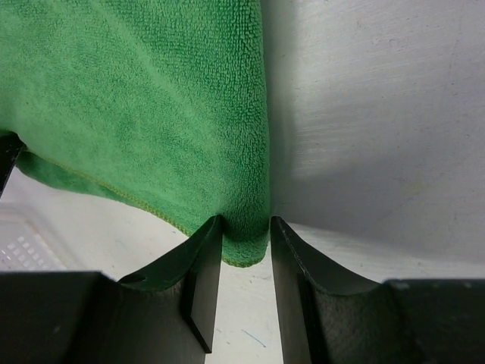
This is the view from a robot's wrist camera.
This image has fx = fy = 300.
What's the along-axis gap between the gripper tips and the green towel seen at <133, 98>? Tell me briefly.
Something like 0.050 m.
In the photo, does the green towel seen at <133, 98> appear to the left of the hand?
Yes.
